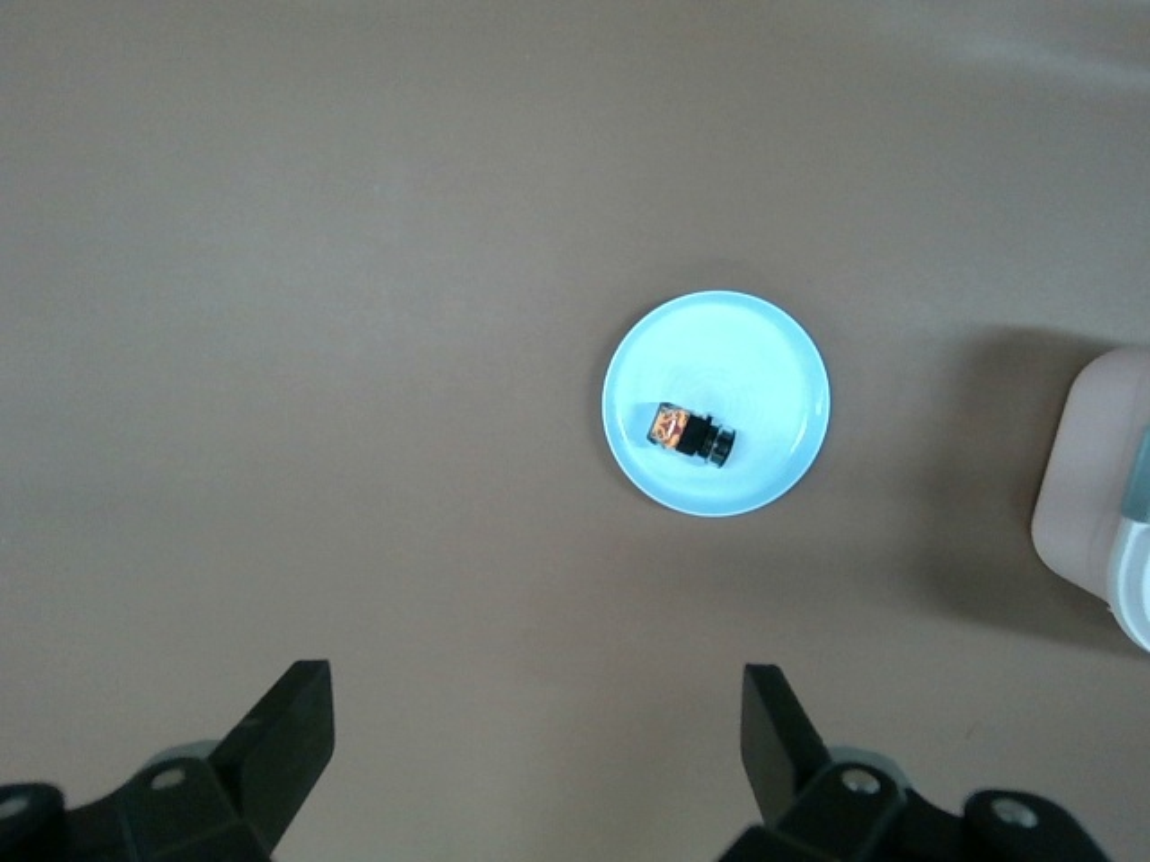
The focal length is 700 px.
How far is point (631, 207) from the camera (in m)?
0.57
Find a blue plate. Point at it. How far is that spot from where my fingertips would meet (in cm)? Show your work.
Where the fingertips would meet: at (537, 701), depth: about 16.4 cm
Blue plate: at (725, 354), depth: about 58.1 cm
Forward = object depth - fingertip depth = 58.1 - 16.4 = 41.7 cm
Right of the fingertips: about 13.1 cm
Down from the fingertips: about -13.2 cm
Total distance = sqrt(forward^2 + right^2 + down^2) = sqrt(41.7^2 + 13.1^2 + (-13.2)^2) = 45.7 cm
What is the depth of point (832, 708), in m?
0.61
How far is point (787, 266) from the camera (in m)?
0.58
